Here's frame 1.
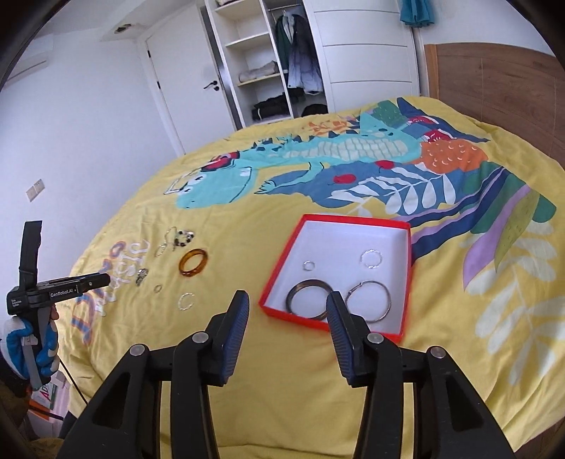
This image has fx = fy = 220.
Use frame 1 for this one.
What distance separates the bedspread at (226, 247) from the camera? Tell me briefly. Roughly 46.6 centimetres.
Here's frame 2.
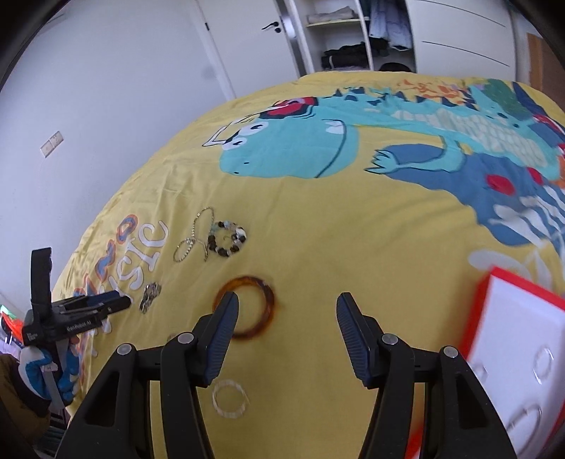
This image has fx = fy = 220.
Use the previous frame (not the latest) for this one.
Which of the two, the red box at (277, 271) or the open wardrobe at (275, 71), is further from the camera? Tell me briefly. The open wardrobe is deeper.
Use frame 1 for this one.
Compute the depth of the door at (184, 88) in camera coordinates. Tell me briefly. The camera is 167.7 centimetres from the door at (184, 88).
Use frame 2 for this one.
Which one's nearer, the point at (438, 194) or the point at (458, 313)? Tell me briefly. Closer: the point at (458, 313)
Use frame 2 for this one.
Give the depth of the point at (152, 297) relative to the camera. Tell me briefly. 27.8 centimetres.
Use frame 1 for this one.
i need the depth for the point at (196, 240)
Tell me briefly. It's roughly 51.3 centimetres from the lens.
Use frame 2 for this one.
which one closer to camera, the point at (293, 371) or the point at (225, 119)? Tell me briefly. It looks like the point at (293, 371) is nearer.
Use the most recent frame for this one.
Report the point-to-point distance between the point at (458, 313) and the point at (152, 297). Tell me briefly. They're about 39.3 centimetres apart.
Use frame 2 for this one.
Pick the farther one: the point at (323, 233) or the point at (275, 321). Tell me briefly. The point at (323, 233) is farther.
